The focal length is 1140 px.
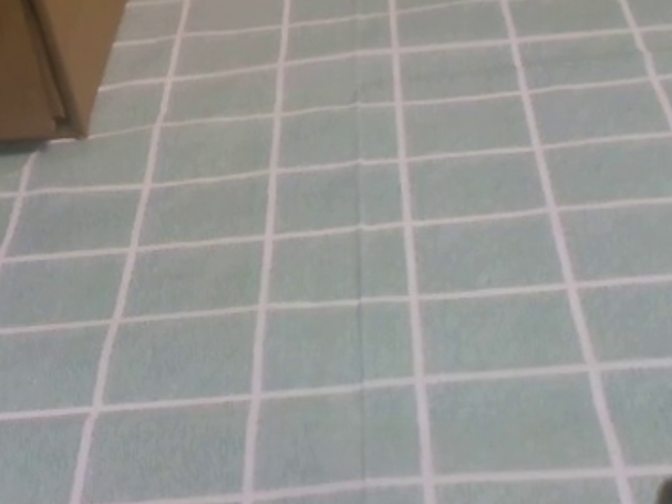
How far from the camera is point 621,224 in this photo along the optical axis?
36.6cm

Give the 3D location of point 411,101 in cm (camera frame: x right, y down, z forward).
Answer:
(2.9, -5.7, 44.3)

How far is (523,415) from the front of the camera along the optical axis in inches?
11.98

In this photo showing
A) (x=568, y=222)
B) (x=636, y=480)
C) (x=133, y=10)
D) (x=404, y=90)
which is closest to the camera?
(x=636, y=480)

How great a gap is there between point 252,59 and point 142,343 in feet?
0.581

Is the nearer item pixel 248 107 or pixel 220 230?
pixel 220 230

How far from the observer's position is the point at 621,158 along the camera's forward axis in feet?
1.299

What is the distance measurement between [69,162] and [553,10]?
20.8 centimetres

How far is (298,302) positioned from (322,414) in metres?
0.050

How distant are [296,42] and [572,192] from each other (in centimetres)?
16.0

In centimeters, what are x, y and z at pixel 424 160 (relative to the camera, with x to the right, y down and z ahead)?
(3.1, -3.2, 41.0)

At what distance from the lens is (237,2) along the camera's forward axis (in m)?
0.530

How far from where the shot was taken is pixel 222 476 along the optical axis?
0.298m

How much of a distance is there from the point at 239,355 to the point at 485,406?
0.075m

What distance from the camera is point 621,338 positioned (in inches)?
12.76

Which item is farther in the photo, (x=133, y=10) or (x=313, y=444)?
(x=133, y=10)

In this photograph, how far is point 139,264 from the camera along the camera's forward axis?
0.378 metres

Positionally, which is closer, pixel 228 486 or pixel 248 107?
pixel 228 486

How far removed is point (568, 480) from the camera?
285 millimetres

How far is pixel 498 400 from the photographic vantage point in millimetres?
310

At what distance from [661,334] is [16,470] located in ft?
0.601

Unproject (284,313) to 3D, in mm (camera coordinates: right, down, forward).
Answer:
(-16, 19, 350)

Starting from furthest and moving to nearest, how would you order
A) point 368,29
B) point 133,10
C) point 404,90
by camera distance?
point 133,10 > point 368,29 > point 404,90
